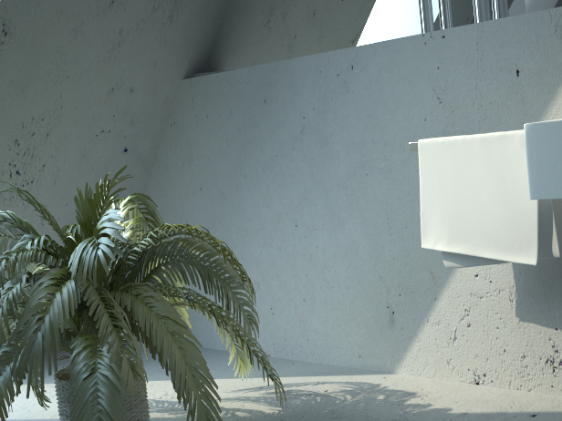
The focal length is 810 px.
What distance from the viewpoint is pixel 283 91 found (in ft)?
10.5

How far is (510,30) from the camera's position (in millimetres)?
2531

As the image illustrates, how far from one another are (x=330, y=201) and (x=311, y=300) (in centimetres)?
43

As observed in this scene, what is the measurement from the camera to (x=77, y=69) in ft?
10.4

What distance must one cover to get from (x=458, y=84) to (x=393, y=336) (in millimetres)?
968

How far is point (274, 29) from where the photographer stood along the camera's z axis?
3349 millimetres

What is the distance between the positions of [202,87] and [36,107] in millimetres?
725

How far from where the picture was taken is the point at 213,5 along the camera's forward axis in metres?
3.44

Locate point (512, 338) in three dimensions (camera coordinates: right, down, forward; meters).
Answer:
(0.77, 0.43, 2.68)

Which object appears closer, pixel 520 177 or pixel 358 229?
pixel 520 177

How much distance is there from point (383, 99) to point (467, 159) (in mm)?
525

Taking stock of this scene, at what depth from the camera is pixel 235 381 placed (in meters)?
3.17

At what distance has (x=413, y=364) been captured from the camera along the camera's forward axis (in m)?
2.97

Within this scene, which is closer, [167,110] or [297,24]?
[297,24]

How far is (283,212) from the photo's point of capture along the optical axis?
3.30 meters

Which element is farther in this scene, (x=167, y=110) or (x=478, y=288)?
(x=167, y=110)

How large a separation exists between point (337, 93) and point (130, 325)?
4.20ft

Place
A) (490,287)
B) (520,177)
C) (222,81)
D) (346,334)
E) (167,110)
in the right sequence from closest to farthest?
(520,177), (490,287), (346,334), (222,81), (167,110)

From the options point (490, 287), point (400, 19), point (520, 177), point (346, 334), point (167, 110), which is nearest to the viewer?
point (520, 177)

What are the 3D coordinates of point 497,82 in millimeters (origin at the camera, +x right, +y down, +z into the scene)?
(698, -413, 2585)

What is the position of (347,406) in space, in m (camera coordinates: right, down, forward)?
(0.22, 0.66, 2.73)

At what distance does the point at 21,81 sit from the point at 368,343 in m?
1.63

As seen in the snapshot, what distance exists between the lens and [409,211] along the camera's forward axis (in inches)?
114
